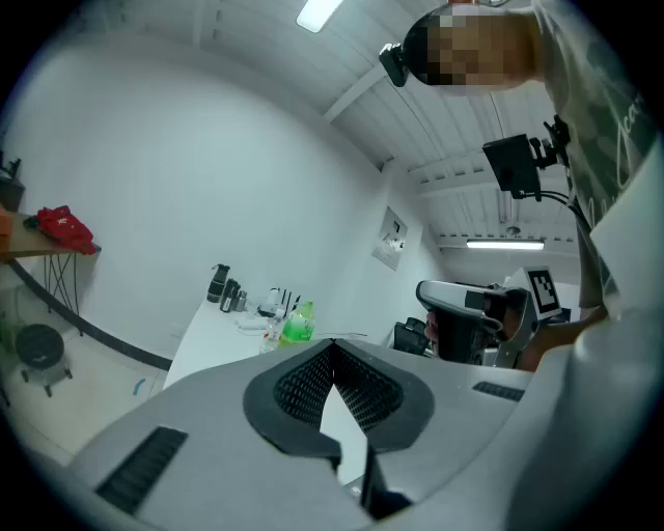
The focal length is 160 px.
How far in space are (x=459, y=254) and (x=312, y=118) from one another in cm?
391.2

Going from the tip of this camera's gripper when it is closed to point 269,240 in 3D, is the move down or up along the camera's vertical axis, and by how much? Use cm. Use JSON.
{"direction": "up", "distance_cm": 24.0}

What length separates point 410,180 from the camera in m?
1.894

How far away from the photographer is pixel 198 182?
2.769 ft

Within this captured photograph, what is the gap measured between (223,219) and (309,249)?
734 millimetres

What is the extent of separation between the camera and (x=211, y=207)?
922mm

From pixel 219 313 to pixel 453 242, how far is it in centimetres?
388.7

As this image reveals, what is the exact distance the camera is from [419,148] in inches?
59.43

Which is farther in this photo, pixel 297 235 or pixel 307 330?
pixel 297 235

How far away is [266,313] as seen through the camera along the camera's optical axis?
1.025m

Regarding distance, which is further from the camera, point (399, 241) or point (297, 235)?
point (399, 241)

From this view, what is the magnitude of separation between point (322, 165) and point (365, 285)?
125.2 cm

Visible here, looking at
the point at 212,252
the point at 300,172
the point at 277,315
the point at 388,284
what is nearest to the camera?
the point at 277,315

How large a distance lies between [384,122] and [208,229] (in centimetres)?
204.7

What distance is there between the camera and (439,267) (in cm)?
320.1

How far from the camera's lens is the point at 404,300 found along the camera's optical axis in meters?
1.907

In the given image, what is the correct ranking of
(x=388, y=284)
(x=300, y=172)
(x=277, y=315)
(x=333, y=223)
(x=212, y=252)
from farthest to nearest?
(x=388, y=284) > (x=333, y=223) > (x=300, y=172) > (x=212, y=252) > (x=277, y=315)

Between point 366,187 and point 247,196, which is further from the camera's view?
point 366,187

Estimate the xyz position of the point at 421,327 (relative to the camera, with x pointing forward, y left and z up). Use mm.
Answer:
(1675, -1081, -773)

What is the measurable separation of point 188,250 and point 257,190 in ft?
2.231

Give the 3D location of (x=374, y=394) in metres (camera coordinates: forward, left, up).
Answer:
(0.067, -0.022, -0.070)

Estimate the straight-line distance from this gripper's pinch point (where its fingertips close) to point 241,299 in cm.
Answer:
103.6

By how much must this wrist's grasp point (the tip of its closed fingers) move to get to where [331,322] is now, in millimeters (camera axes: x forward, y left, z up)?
(1335, 18, -507)

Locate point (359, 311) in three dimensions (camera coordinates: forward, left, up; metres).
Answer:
(1.469, -0.261, -0.467)

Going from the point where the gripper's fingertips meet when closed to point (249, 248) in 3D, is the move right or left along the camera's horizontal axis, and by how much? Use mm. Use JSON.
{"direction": "left", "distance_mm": 637}

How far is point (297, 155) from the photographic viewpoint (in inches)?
48.56

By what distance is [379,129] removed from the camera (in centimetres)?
146.9
